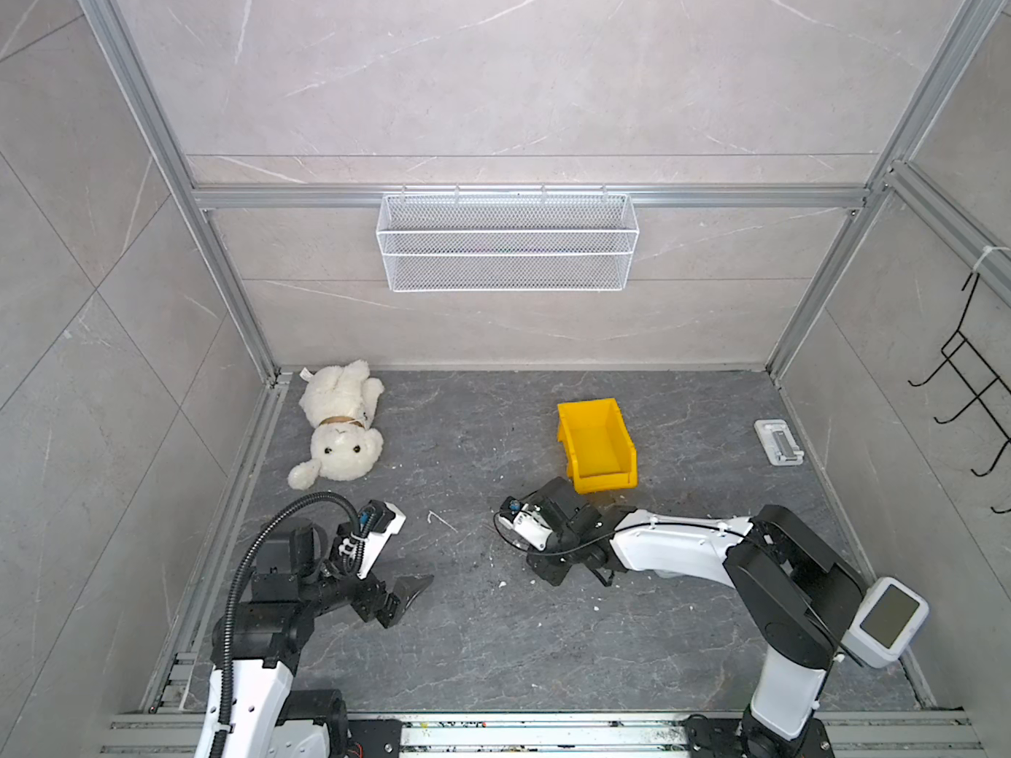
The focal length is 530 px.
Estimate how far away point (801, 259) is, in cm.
105.7
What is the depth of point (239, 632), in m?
0.52
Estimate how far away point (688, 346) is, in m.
1.23
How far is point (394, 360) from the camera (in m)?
1.27
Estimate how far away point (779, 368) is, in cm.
125.3
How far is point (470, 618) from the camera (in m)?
0.87
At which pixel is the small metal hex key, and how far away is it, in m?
(443, 520), 0.988 m
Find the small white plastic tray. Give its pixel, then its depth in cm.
(775, 435), 109.7 cm
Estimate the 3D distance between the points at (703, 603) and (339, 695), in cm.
58.7
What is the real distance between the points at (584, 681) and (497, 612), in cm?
17.1
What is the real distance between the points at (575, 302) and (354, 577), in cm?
73.4
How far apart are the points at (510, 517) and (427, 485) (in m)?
0.25
